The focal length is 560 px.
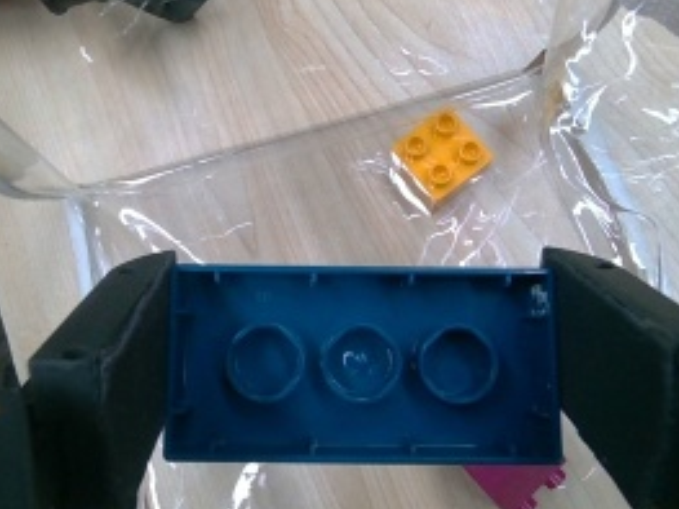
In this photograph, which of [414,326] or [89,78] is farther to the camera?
[89,78]

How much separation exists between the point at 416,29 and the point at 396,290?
0.714ft

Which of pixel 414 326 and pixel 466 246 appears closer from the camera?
pixel 414 326

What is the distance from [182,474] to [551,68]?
249mm

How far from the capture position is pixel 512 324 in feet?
0.305

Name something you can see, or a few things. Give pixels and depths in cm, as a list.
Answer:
- magenta brick (517, 489): 21.5 cm
- dark blue brick (357, 365): 9.1 cm

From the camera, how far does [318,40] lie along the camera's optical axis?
27.7cm

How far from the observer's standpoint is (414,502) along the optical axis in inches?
9.24

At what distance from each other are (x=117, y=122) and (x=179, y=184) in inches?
1.89

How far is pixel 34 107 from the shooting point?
0.916ft

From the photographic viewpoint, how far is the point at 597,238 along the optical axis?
0.251 m

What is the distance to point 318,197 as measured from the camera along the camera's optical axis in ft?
0.858

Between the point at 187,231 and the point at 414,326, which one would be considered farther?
the point at 187,231

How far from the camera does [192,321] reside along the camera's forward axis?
9.2cm

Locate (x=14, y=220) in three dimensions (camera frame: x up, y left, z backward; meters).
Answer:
(0.017, 0.161, -0.268)

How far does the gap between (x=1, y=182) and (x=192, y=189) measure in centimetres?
8.7

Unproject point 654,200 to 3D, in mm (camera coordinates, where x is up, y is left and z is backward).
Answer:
(24, -138, -253)

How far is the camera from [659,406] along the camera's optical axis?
7.0cm
